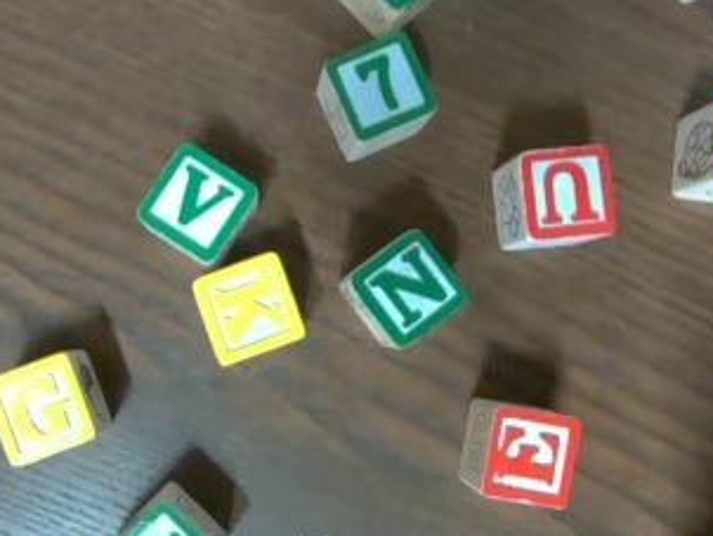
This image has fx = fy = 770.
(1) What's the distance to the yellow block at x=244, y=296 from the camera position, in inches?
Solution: Around 9.9 in.
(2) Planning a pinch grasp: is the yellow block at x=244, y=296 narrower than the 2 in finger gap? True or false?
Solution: true
